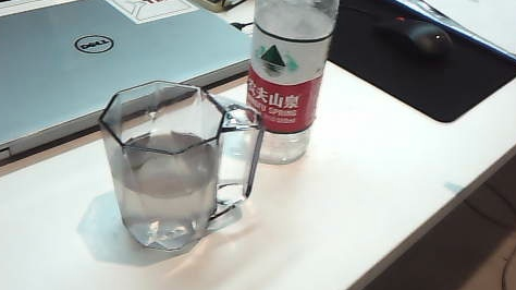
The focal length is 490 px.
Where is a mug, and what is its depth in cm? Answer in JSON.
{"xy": [172, 164], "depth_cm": 30.0}
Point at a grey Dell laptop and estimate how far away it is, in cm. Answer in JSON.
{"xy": [56, 64], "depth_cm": 49.7}
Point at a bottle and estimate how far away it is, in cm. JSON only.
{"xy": [293, 32], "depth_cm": 37.0}
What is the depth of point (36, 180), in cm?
40.1
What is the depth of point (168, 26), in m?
0.58
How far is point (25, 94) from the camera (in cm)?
45.4
